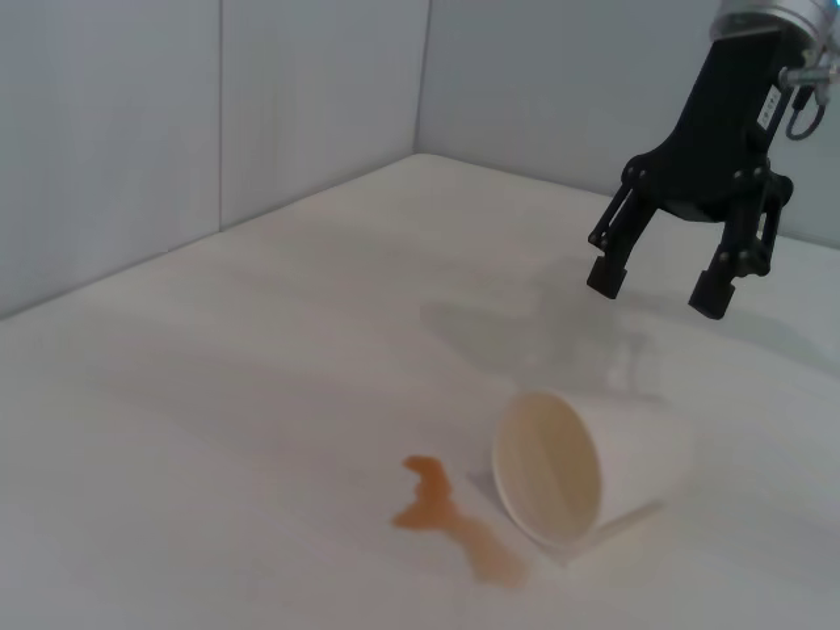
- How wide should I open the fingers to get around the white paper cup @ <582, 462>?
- 6.5 centimeters
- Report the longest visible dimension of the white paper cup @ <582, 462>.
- 10.2 centimeters
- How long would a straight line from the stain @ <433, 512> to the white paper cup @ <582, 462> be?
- 7.7 centimeters
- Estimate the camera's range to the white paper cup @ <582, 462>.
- 36.9 centimeters
